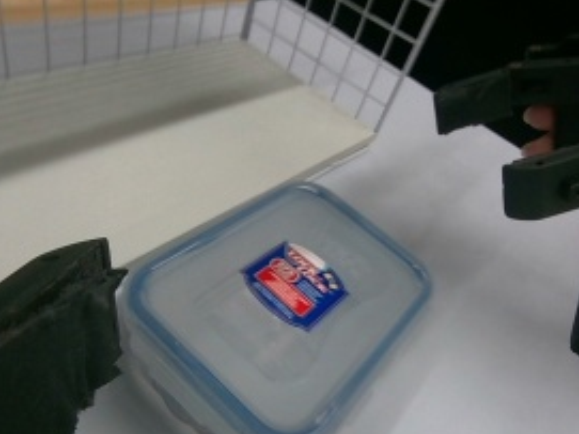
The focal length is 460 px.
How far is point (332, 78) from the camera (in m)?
0.424
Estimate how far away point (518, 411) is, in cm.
24.5
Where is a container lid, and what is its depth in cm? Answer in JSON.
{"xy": [276, 300], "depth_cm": 17.8}
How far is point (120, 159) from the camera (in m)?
0.260
